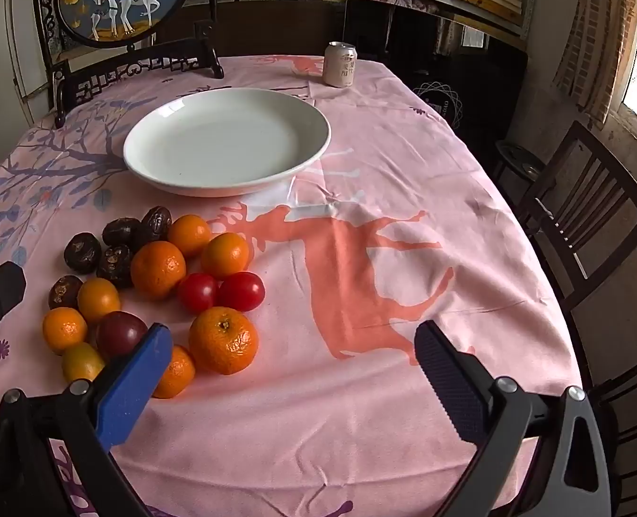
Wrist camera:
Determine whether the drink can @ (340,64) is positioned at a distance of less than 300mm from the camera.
no
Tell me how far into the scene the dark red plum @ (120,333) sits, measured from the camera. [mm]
Approximately 153mm.
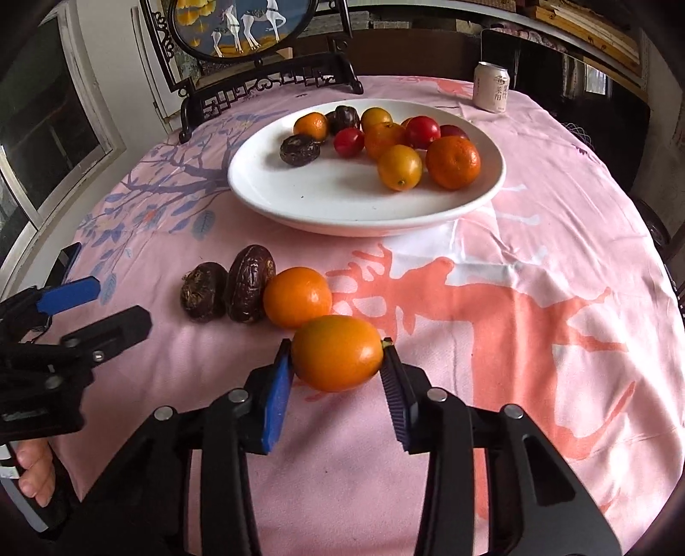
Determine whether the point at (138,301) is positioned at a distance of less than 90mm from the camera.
no
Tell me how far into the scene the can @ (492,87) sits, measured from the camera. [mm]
Approximately 297mm.
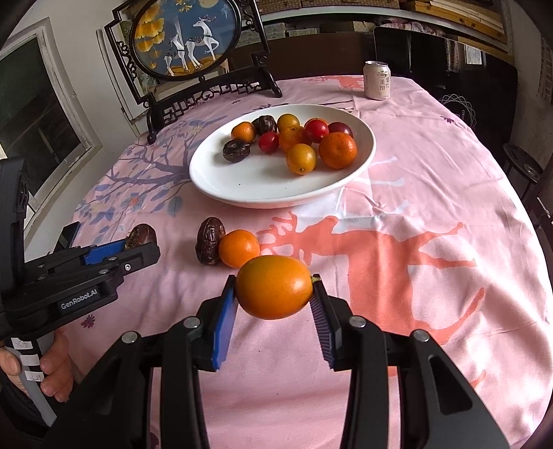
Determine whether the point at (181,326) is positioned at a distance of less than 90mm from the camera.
yes
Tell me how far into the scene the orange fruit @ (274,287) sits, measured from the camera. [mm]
Approximately 101mm.
